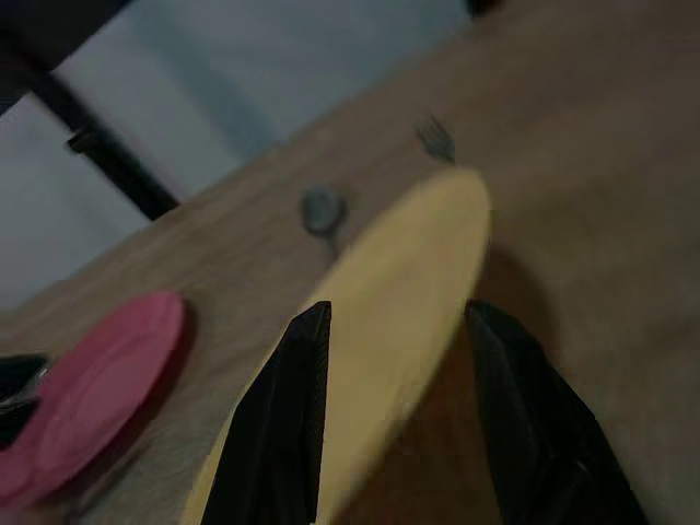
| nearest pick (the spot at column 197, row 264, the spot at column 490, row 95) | The spot at column 490, row 95. |
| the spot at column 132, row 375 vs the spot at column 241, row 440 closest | The spot at column 241, row 440. |
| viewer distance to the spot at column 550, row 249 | 19.5cm. |
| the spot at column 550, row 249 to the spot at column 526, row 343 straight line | 12.6cm. |
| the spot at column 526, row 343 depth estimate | 8.3cm. |
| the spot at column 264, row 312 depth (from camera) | 30.4cm. |
